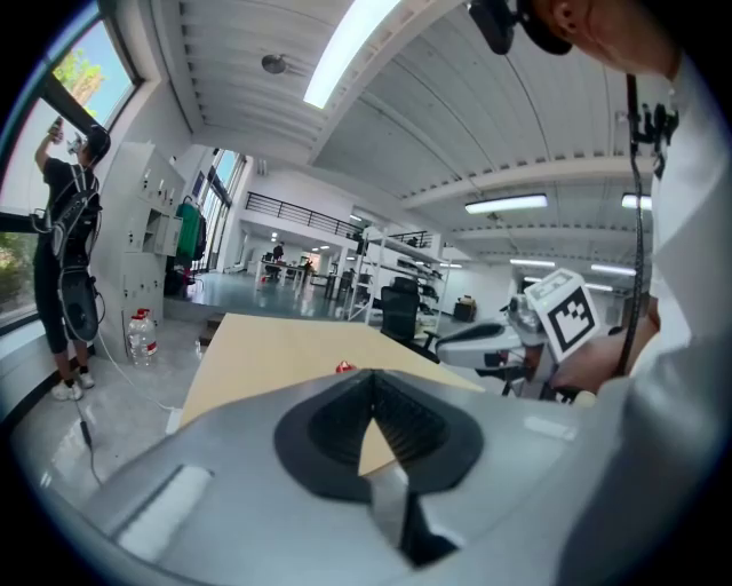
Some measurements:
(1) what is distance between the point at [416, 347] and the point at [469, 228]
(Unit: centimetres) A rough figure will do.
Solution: 334
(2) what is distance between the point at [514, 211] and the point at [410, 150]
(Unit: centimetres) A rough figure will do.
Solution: 210
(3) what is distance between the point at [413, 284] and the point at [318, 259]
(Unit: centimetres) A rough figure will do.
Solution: 520
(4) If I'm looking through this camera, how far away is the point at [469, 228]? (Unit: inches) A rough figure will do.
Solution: 141
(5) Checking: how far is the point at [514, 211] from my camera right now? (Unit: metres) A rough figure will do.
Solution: 2.30
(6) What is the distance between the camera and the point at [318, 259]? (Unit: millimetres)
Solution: 6362
